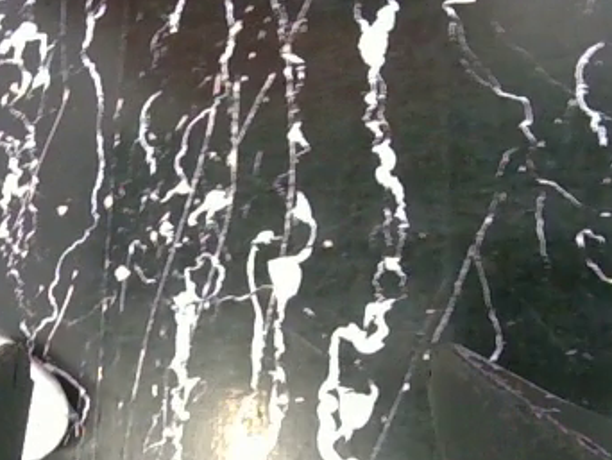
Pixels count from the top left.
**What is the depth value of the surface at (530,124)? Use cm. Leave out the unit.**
28.4

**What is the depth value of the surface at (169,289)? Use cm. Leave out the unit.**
31.4

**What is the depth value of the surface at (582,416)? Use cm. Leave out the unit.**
10.2

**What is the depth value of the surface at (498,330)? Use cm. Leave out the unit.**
27.2

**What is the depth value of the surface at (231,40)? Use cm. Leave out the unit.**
33.0

